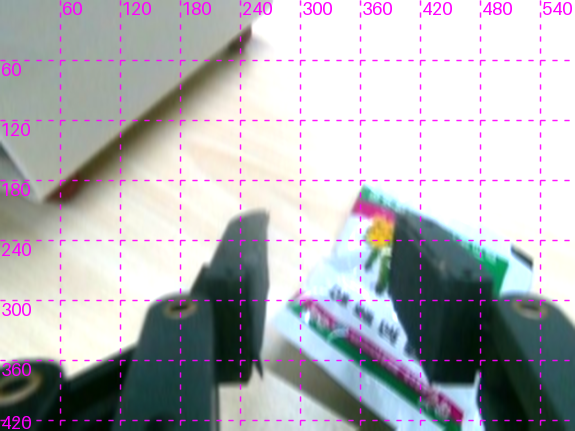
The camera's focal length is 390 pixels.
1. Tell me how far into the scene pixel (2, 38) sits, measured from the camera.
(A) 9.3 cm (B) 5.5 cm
(A) 9.3 cm
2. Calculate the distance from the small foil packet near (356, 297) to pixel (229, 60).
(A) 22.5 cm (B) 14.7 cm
(B) 14.7 cm
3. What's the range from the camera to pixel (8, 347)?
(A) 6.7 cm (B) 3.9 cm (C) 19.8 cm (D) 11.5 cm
(D) 11.5 cm
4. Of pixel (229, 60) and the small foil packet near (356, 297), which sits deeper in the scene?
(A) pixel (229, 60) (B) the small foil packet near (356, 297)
(A) pixel (229, 60)
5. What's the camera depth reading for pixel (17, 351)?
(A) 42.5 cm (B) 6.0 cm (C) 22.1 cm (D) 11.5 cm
(D) 11.5 cm
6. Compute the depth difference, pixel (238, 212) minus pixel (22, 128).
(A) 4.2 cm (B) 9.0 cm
(A) 4.2 cm
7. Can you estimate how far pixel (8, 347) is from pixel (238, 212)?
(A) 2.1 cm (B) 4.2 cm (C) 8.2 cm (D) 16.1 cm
(C) 8.2 cm
